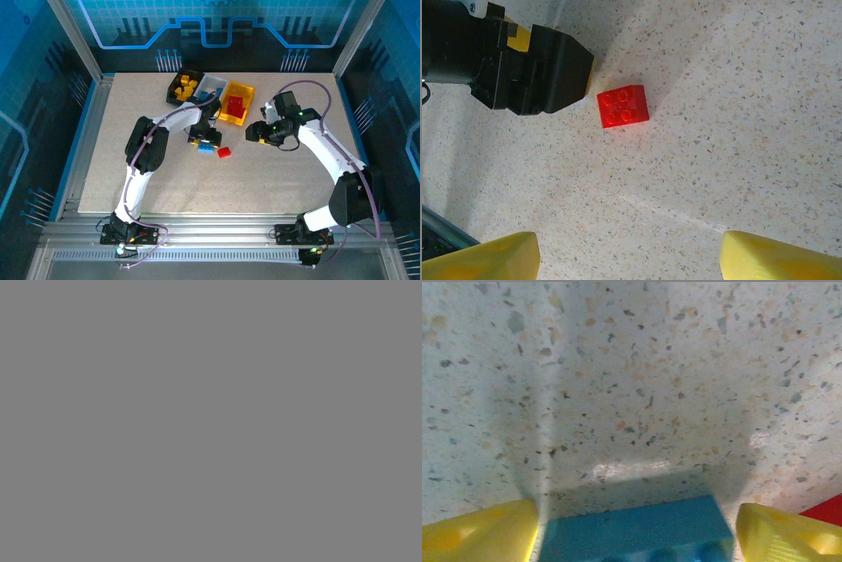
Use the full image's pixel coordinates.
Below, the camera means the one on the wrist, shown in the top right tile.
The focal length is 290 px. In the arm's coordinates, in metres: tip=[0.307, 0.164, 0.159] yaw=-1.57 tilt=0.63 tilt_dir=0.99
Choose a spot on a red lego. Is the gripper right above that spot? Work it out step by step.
Red lego: at (622, 105)
Spot straight below the gripper: (729, 162)
Offset right in the picture ≈ -0.084 m
Offset up in the picture ≈ 0.044 m
Picture right, in the arm's axes = (cos(yaw), sin(yaw)) = (cos(-1.57), sin(-1.57)) = (0.001, -1.000)
Picture up, in the arm's axes = (-sin(yaw), cos(yaw)) = (1.000, 0.001)
Move = offset right · picture right + offset up · picture up = -0.084 · (0.001, -1.000) + 0.044 · (1.000, 0.001) = (0.044, 0.084) m
Target = tip + move = (0.307, 0.164) + (0.044, 0.084) = (0.351, 0.248) m
Distance to move = √(0.044² + 0.084²) = 0.095 m
Lined up (within 0.02 m)? 0.095 ≥ 0.02, so no
